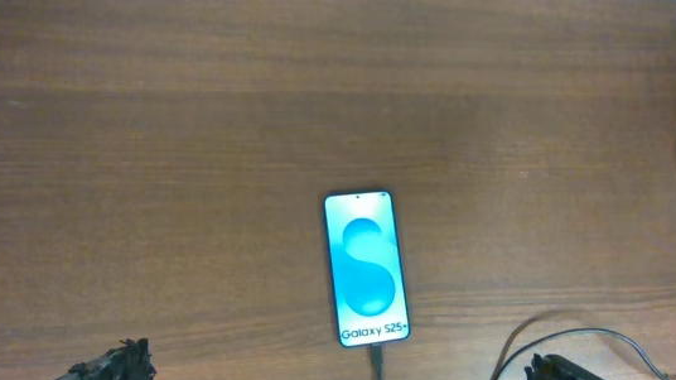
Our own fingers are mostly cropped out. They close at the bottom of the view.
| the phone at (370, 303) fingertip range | 335 mm |
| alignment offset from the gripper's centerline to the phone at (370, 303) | right by 24 mm, down by 186 mm |
